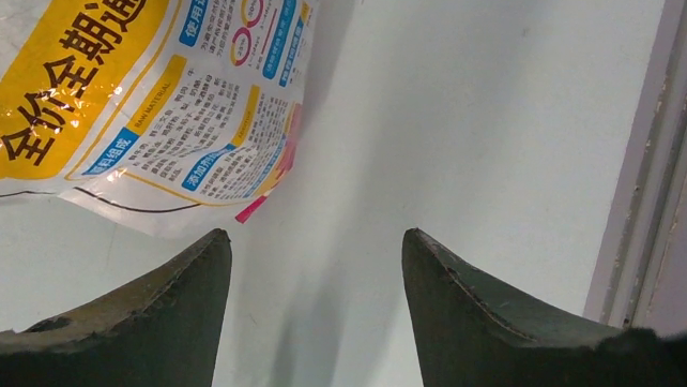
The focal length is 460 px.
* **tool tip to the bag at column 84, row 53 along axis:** 0.060m.
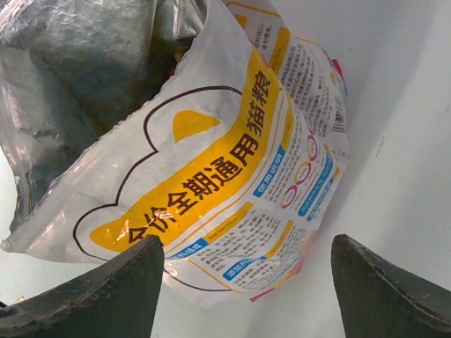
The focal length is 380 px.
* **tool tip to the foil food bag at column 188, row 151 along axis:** 0.058m.
